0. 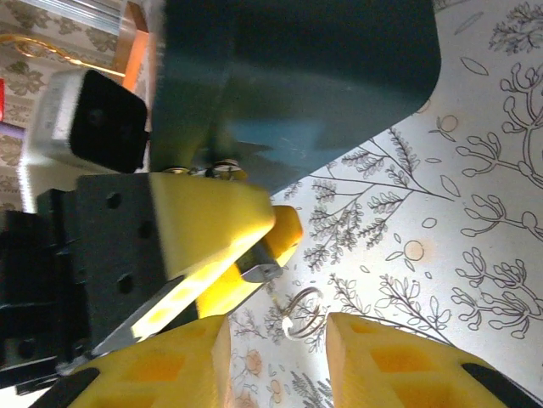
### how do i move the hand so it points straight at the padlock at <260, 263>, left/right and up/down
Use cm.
left 0.6 cm, then up 0.3 cm

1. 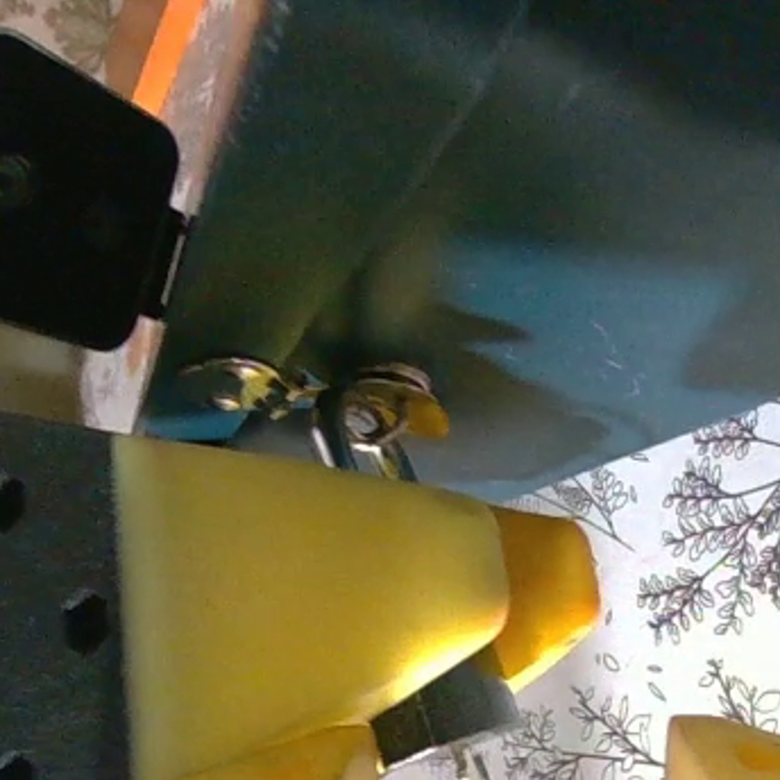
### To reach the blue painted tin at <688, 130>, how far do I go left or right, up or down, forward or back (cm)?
right 1.3 cm, then up 6.3 cm, then forward 0.5 cm

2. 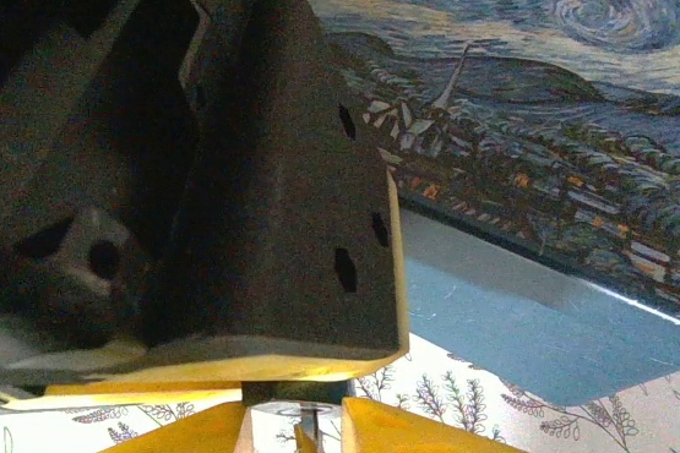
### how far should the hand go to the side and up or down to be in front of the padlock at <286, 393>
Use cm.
left 0.2 cm, then up 1.3 cm

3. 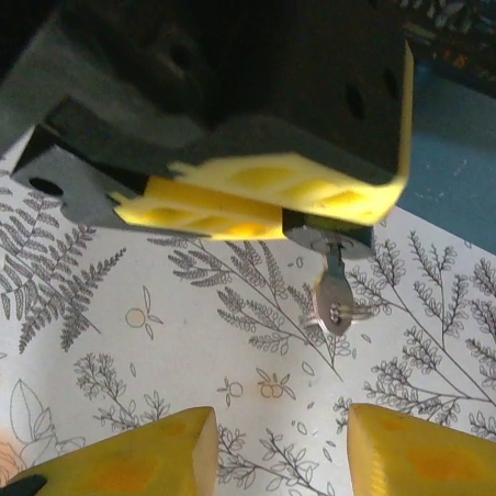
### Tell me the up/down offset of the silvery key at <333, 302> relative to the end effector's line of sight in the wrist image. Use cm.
up 1.6 cm

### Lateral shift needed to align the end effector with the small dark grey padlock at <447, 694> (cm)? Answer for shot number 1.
left 0.8 cm

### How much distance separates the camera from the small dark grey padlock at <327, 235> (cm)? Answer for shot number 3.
10.3 cm

